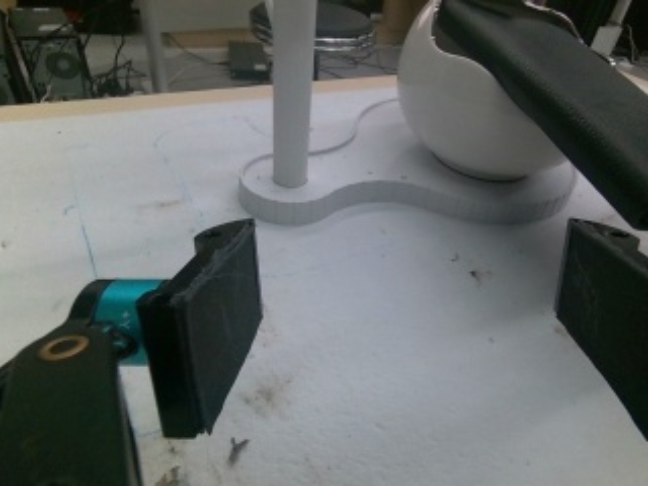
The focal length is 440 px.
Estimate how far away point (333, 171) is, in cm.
27.7
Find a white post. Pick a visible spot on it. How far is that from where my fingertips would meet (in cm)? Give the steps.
Where the fingertips would meet: pixel (408, 272), depth ~ 11.4 cm
White post: pixel (300, 25), depth ~ 20.5 cm
Forward = object depth - fingertip depth = 20.5 - 11.4 = 9.1 cm
Right of the fingertips ~ -4.2 cm
Down from the fingertips ~ -10.9 cm
Total distance = sqrt(forward**2 + right**2 + down**2) = sqrt(9.1**2 + (-4.2)**2 + (-10.9)**2) = 14.8 cm
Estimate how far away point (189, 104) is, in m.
0.35
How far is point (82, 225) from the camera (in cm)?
22.6
